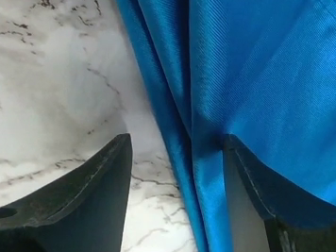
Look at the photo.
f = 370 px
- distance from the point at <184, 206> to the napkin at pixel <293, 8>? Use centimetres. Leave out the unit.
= 10.8
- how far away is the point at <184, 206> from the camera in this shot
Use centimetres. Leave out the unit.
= 19.1
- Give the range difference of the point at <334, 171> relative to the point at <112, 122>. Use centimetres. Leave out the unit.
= 5.2
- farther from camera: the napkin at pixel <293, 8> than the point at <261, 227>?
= Yes.
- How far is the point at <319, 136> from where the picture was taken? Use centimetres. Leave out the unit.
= 18.4
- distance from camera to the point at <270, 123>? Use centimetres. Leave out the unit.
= 16.7
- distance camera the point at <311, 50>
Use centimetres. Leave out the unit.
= 15.6
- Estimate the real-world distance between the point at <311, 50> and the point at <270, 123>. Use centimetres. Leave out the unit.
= 3.8
